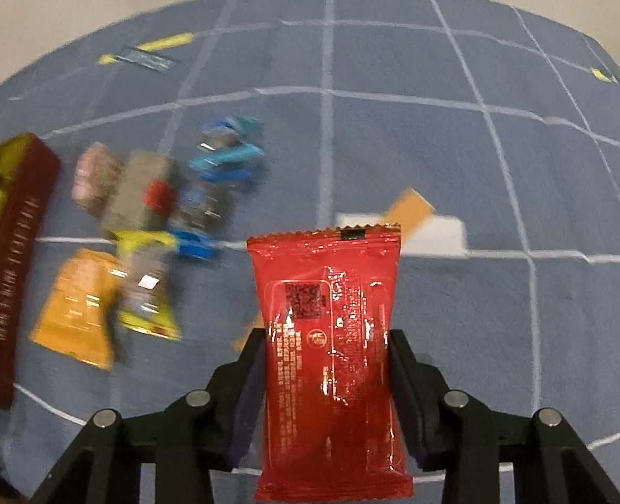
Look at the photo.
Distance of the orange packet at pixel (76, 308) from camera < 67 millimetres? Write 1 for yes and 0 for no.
0

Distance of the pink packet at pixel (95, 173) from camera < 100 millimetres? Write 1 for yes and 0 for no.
0

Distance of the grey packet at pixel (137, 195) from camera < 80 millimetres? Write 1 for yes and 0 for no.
0

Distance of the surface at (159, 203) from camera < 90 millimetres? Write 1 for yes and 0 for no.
0

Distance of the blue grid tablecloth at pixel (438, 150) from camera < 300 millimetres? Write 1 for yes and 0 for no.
1

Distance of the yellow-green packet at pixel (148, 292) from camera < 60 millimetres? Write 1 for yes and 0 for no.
0

